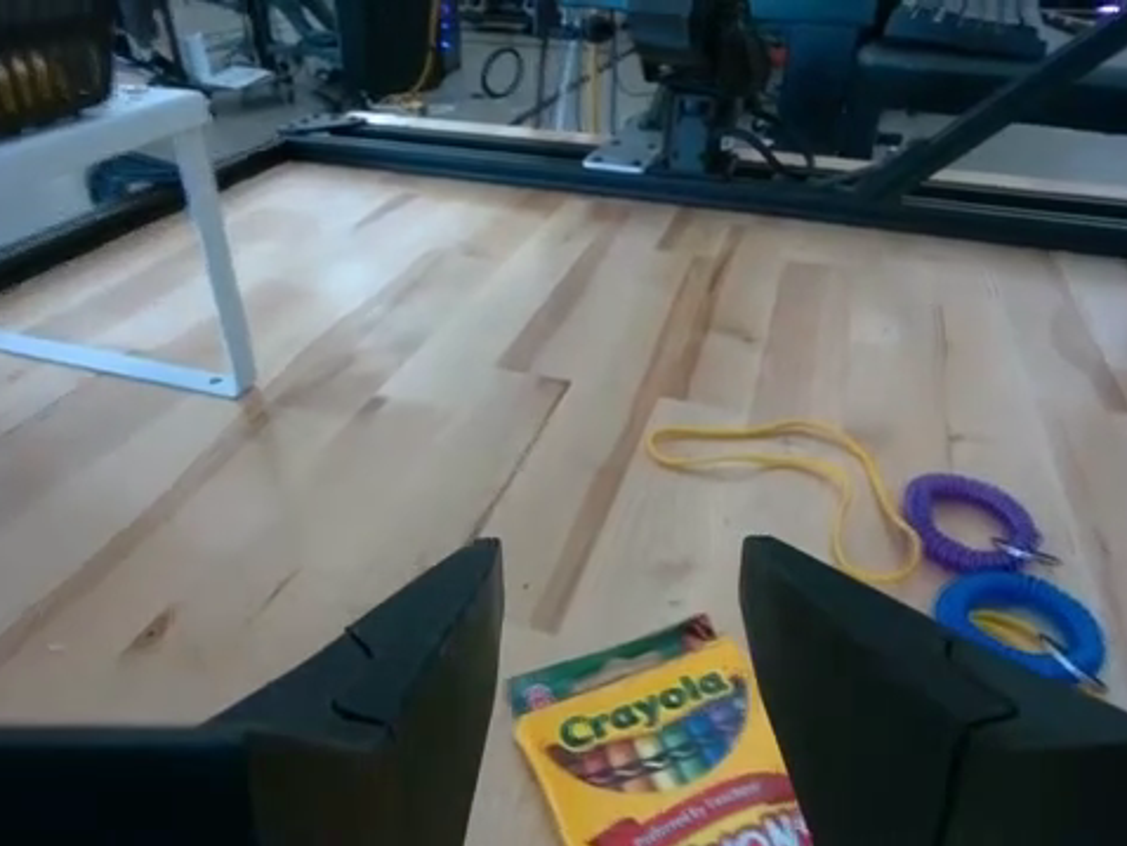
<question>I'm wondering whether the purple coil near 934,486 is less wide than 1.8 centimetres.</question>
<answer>No.</answer>
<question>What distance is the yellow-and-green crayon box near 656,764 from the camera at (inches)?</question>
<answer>8.0 inches.</answer>
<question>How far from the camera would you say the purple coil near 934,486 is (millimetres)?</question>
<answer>303 millimetres.</answer>
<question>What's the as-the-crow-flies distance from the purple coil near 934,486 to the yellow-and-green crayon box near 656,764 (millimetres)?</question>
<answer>172 millimetres.</answer>
